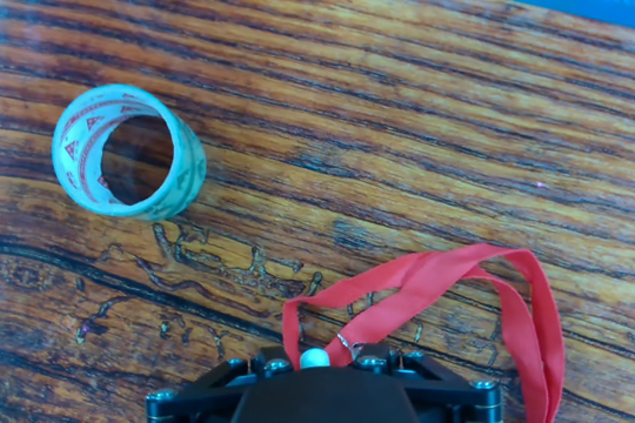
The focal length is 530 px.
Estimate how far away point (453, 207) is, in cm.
40.5
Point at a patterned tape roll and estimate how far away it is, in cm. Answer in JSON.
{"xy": [112, 103], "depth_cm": 37.7}
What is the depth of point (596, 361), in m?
0.40
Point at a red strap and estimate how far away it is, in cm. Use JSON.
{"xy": [425, 272], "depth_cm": 38.9}
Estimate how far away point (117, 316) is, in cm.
40.8
